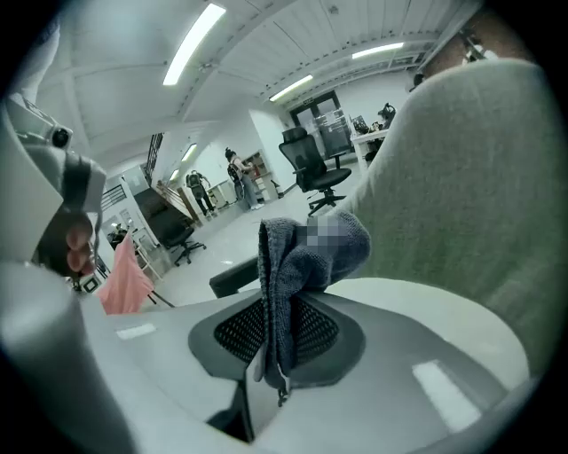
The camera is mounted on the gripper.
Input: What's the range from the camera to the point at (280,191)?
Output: About 333.0 cm.
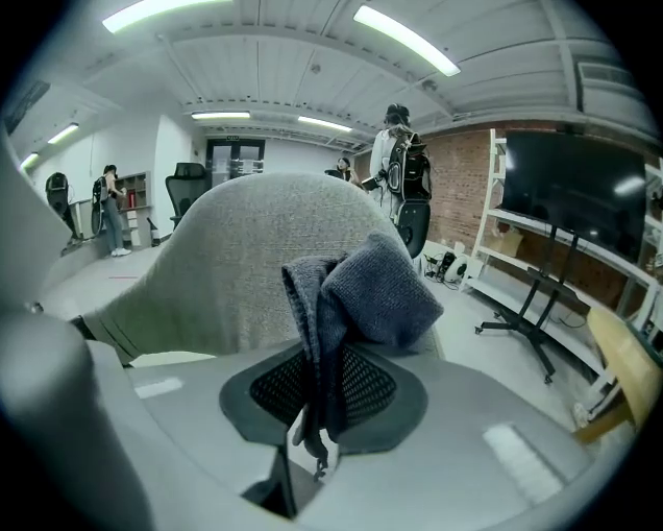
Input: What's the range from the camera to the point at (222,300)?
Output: About 17.7 cm.
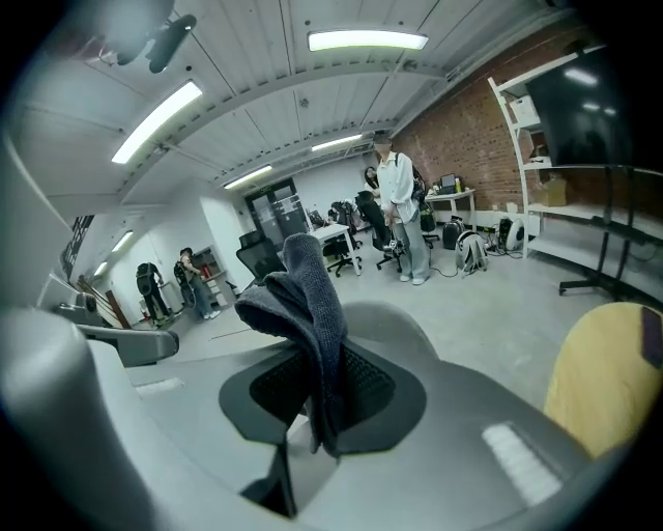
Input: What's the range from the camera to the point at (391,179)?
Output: About 135.2 cm.
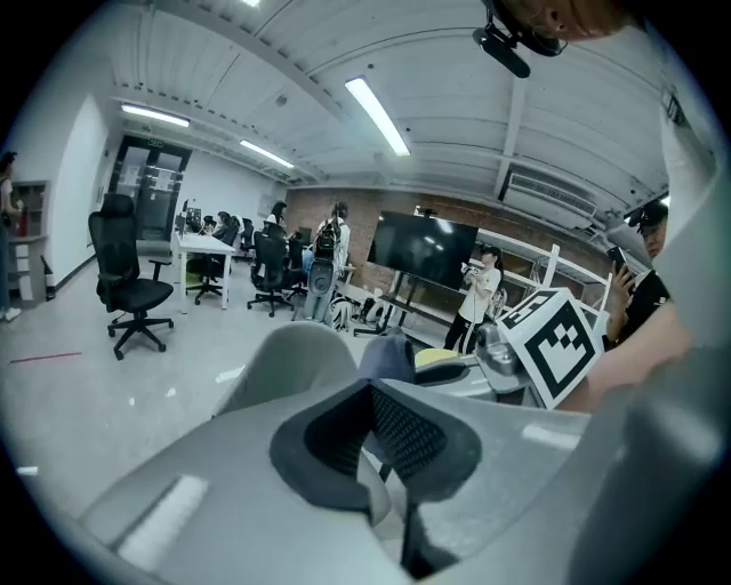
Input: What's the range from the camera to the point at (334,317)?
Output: About 217.5 cm.
